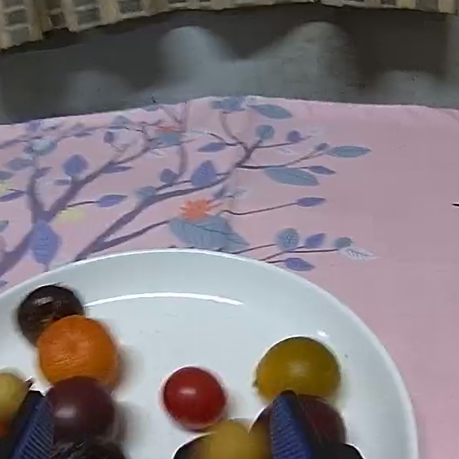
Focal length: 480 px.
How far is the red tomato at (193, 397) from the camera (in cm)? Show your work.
Actual size ≈ 2.8 cm
Opposite edges: (168, 412), (219, 382)
Size in pixels = √((219 - 168)² + (412 - 382)²) = 59 px
Depth = focal length · actual size / size in pixels = 480 · 2.8 / 59 = 22.8 cm
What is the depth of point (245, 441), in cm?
17.3
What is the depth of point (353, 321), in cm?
23.2
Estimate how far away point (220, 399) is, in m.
0.218
